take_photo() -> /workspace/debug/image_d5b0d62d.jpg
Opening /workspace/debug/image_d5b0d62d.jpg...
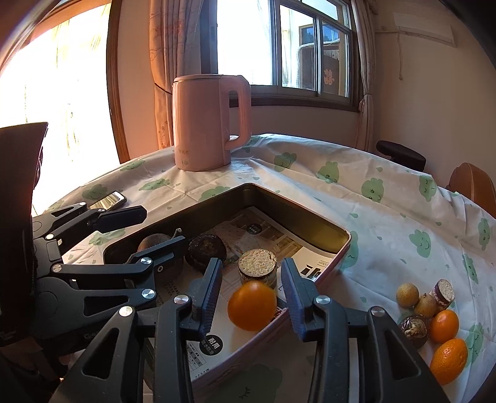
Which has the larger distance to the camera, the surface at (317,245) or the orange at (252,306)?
It would be the surface at (317,245).
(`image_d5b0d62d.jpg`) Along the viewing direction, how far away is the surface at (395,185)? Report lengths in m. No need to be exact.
That's 0.27 metres.
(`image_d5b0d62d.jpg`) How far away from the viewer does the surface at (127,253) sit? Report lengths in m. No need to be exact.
The camera is 0.16 metres from the surface at (127,253).
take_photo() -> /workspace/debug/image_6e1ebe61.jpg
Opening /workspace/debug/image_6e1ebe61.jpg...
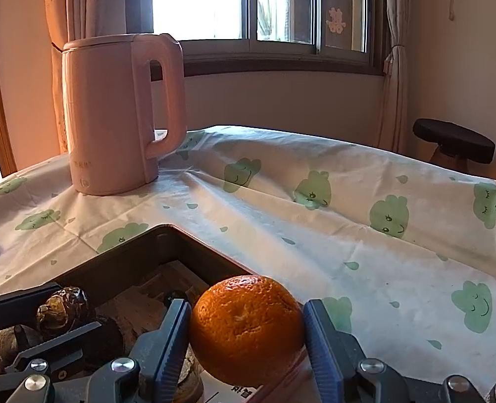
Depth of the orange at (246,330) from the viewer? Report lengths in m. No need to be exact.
About 0.10 metres.
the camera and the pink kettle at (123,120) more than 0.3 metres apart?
yes
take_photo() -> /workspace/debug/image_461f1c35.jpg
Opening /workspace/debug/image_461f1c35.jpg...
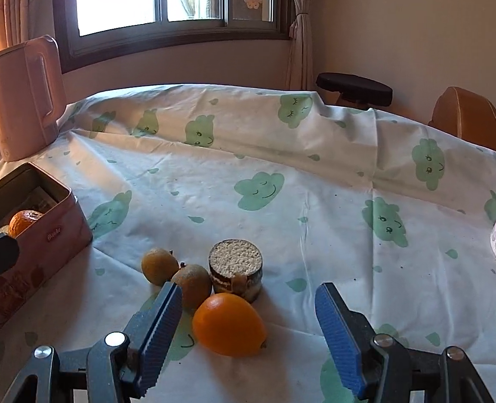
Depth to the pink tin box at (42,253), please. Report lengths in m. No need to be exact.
0.15 metres.
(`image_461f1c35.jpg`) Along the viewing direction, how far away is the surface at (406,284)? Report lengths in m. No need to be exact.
Approximately 0.16 metres.
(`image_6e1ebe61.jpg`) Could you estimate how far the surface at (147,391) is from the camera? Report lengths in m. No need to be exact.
I'd estimate 0.06 metres.
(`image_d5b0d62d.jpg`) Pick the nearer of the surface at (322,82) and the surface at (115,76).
The surface at (115,76), I think.
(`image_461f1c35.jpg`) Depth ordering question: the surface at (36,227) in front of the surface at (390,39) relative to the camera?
yes
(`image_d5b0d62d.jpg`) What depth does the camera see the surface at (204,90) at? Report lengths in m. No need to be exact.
Depth: 0.31 metres.
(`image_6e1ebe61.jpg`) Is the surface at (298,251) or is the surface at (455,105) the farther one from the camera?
The surface at (455,105) is deeper.
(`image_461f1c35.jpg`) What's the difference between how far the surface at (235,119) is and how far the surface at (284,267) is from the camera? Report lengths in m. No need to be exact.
Roughly 0.14 metres farther from the camera.
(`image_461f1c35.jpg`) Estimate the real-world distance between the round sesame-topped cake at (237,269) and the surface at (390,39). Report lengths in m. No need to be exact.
About 2.40 metres.
